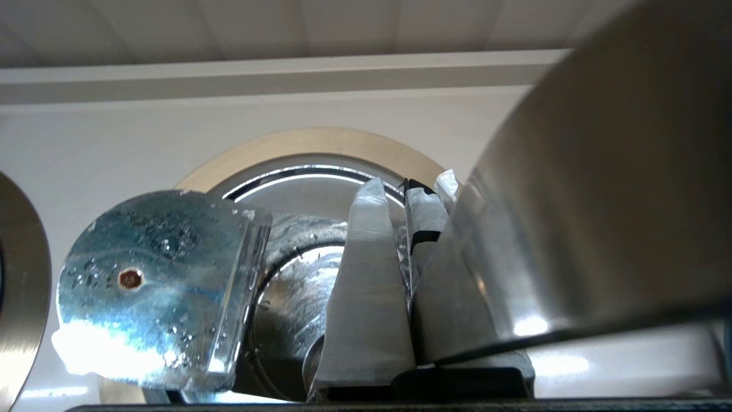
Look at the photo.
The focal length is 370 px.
- If I'm looking through this camera, how far away is the point at (x=269, y=157) (inches)? Spell it out.
- Twelve inches.
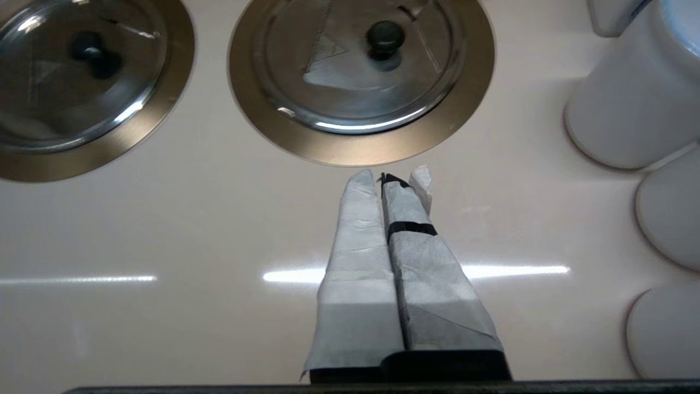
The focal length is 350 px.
- If I'm looking through this camera, how far away is the point at (x=442, y=194) (inches)? Spell it out.
- Fourteen inches.
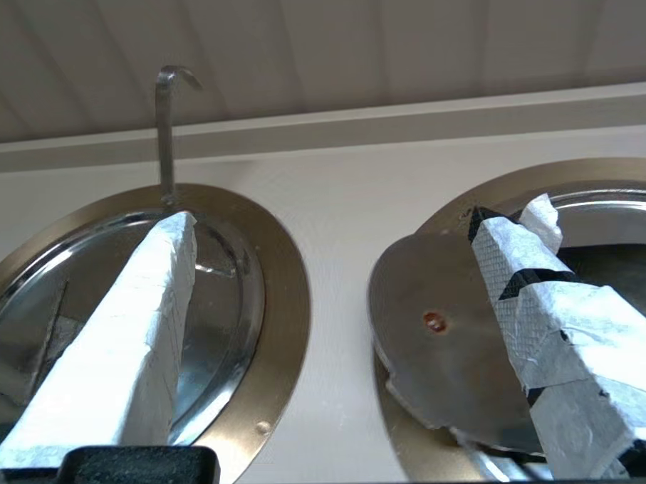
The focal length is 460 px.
- If I'm looking through this camera, how far away is the stainless lid located at (x=439, y=363) (inches)? Spell it out.
- Ten inches.
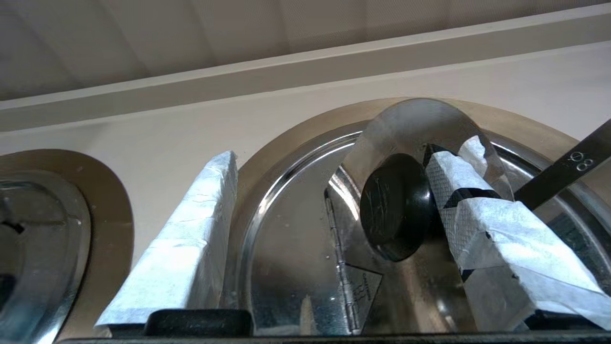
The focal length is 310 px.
- If I'm looking through this camera, how far away is the point at (x=303, y=324) (inches)? Spell it out.
- Seven inches.
